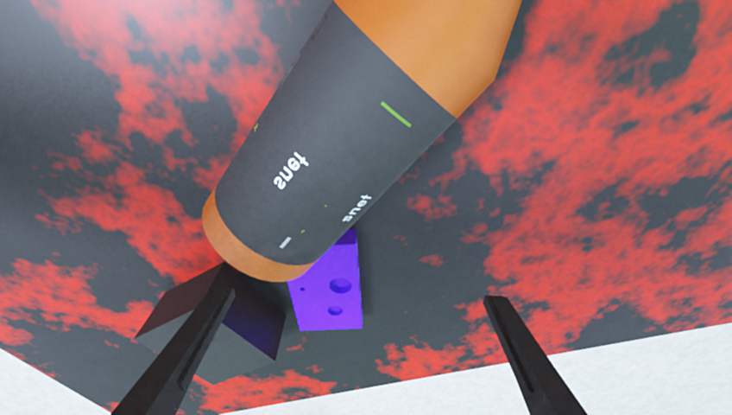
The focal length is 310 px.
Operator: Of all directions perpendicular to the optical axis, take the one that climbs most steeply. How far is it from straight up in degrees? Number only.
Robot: 56
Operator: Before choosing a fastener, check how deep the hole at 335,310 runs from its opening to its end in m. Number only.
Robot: 0.004
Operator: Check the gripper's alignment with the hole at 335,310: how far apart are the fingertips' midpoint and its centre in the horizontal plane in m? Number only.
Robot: 0.108
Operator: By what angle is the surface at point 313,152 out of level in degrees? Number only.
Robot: 16
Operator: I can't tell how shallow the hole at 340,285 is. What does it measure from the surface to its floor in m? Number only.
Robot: 0.006
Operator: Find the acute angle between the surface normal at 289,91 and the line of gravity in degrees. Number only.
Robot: 59
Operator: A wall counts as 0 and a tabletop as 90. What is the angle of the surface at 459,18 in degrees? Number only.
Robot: 61
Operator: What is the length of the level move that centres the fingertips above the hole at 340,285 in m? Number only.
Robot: 0.079
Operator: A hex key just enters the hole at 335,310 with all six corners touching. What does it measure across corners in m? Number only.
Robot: 0.012
